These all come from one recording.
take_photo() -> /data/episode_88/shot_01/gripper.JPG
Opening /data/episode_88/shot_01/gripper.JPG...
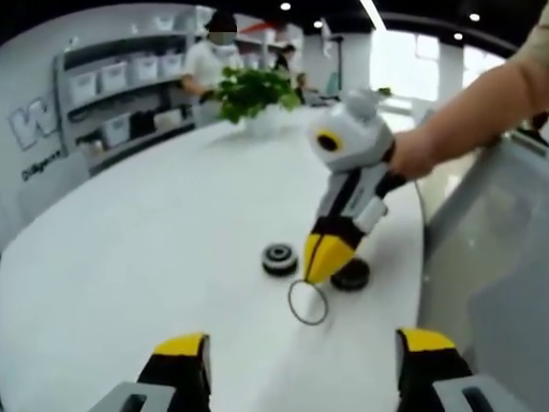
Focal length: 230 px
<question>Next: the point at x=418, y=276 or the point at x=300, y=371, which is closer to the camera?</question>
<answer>Should be the point at x=300, y=371.</answer>
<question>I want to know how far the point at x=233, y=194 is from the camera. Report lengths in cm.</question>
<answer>Its depth is about 45.3 centimetres.</answer>
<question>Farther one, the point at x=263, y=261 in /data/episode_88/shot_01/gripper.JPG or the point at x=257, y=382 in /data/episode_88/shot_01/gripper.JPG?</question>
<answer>The point at x=263, y=261 in /data/episode_88/shot_01/gripper.JPG, I'd say.</answer>
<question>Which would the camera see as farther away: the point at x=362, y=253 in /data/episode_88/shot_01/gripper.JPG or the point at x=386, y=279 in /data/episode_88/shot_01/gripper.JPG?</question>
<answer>The point at x=362, y=253 in /data/episode_88/shot_01/gripper.JPG, it's more distant.</answer>
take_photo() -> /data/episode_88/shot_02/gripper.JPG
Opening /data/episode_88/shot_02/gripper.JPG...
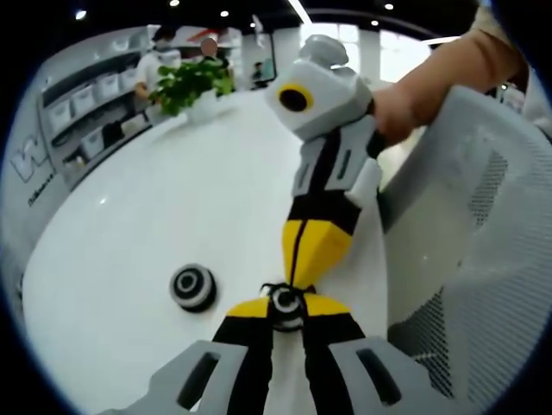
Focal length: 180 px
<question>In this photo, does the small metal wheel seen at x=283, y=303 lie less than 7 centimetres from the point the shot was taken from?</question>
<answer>No.</answer>
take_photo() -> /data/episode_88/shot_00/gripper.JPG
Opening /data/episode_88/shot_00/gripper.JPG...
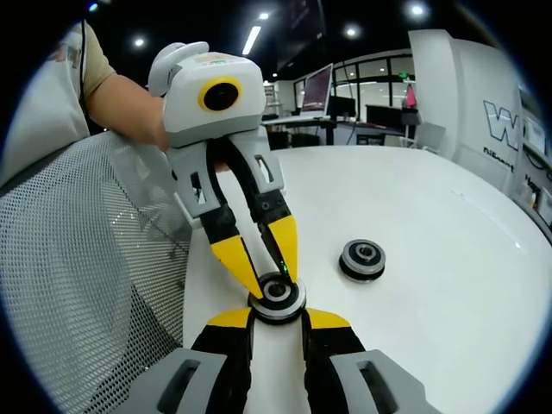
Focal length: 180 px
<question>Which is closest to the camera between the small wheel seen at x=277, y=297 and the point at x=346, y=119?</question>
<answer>That would be the small wheel seen at x=277, y=297.</answer>
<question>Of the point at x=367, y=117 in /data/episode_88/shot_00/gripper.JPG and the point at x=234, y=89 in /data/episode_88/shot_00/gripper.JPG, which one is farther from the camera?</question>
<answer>Probably the point at x=367, y=117 in /data/episode_88/shot_00/gripper.JPG.</answer>
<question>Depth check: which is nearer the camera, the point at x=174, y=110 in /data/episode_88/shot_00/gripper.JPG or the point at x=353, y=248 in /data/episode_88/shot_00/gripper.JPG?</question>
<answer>The point at x=174, y=110 in /data/episode_88/shot_00/gripper.JPG, I think.</answer>
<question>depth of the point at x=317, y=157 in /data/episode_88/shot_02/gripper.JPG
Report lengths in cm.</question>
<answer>15.0 centimetres or so.</answer>
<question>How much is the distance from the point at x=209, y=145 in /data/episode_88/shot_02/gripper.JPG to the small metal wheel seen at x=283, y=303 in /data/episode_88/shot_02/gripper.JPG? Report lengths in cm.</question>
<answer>Roughly 41.3 centimetres.</answer>
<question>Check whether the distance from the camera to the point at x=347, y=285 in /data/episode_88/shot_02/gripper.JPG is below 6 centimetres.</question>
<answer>No.</answer>
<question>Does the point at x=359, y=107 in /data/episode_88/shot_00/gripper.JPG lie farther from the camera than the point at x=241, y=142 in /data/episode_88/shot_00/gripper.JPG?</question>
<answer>Yes.</answer>
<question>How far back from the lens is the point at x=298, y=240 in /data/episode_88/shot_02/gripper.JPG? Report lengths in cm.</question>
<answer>Roughly 12.4 centimetres from the viewpoint.</answer>
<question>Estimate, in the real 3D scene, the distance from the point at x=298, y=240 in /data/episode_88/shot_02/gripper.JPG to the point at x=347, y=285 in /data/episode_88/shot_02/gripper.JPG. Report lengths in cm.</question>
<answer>About 6.7 centimetres apart.</answer>
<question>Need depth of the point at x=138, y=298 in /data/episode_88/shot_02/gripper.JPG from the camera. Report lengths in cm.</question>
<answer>13.8 centimetres or so.</answer>
